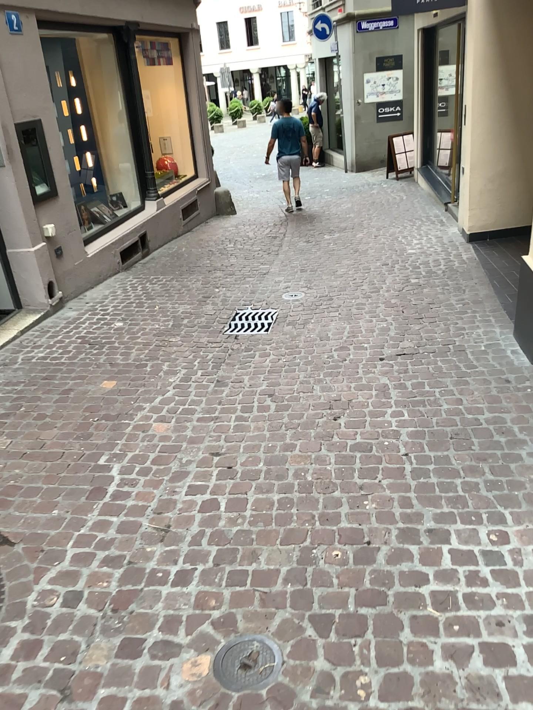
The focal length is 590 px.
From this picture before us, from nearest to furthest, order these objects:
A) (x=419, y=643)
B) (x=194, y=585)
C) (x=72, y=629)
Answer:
(x=419, y=643), (x=72, y=629), (x=194, y=585)

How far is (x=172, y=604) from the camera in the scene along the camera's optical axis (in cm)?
201

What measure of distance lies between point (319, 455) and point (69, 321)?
2.98 metres

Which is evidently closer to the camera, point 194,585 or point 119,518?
point 194,585

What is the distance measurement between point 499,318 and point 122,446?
2.76 m

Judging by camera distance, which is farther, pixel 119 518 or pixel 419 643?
pixel 119 518

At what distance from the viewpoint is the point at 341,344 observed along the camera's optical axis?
4.07m

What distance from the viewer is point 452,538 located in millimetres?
2156

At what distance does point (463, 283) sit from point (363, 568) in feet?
11.4

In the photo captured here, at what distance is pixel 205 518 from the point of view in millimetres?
2428

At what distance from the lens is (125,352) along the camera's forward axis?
4238 mm

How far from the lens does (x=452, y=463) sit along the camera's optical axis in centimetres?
261

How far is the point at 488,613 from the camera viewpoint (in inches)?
72.0

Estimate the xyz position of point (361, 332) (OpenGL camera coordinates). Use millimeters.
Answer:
(686, 104, -4219)

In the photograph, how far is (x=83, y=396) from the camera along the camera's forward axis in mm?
3594

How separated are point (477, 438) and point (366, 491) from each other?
668 millimetres

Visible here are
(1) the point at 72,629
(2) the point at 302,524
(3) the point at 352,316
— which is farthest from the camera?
(3) the point at 352,316

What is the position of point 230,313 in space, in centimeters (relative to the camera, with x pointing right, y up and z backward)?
(-29, 28, -491)

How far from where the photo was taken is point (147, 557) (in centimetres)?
224

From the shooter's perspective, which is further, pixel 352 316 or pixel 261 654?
pixel 352 316

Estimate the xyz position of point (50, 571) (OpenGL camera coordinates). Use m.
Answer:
(-0.81, -0.84, -2.20)

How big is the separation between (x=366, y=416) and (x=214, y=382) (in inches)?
40.9

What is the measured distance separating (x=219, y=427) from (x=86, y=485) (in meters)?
0.75
